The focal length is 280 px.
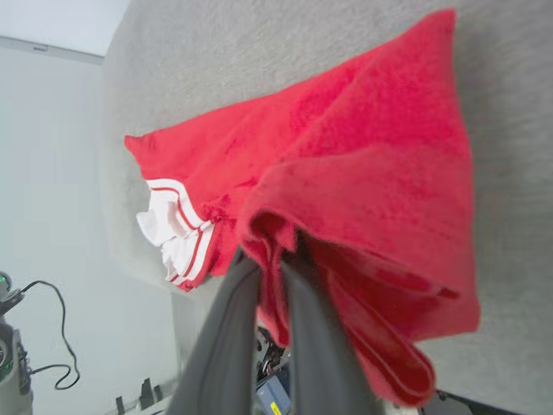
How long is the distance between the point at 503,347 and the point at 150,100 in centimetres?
43.3

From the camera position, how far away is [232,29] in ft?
0.76

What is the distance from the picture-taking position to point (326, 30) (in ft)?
0.54

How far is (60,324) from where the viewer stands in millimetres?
840

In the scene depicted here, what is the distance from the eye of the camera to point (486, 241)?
0.13 meters

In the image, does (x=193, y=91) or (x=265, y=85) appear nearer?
(x=265, y=85)

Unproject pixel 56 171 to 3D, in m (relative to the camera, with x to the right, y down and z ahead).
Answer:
(-0.673, -0.110, 0.826)

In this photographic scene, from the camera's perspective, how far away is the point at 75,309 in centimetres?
86.5

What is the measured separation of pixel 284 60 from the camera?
0.624ft

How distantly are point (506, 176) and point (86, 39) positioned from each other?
1158 mm

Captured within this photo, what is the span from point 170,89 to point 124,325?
3.075 feet

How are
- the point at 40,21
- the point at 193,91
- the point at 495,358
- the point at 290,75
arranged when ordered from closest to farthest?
the point at 495,358
the point at 290,75
the point at 193,91
the point at 40,21

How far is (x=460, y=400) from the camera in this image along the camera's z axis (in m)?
0.14

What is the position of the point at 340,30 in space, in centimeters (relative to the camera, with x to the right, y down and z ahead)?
(3.7, -10.1, 15.8)

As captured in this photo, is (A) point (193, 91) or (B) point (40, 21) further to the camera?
(B) point (40, 21)

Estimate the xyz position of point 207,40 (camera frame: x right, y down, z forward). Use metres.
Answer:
(-0.065, -0.158, 0.260)

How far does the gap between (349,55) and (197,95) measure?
6.74 inches

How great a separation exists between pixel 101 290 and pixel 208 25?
3.103 feet

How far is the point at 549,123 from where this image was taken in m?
0.10

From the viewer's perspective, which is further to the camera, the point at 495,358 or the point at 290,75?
the point at 290,75

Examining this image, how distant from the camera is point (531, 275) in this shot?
11.7 centimetres

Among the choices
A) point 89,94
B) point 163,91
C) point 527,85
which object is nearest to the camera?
point 527,85

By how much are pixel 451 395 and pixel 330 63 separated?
191mm
